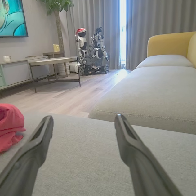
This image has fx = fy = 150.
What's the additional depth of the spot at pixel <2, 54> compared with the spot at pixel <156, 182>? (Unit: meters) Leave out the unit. 2.32
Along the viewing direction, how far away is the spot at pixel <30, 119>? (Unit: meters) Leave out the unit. 0.52
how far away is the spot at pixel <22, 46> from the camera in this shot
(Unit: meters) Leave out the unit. 2.75
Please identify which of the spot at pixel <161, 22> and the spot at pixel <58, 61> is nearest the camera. spot at pixel <58, 61>
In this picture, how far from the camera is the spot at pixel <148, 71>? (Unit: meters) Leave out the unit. 1.24
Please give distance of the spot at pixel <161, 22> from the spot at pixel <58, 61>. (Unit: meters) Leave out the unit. 2.39
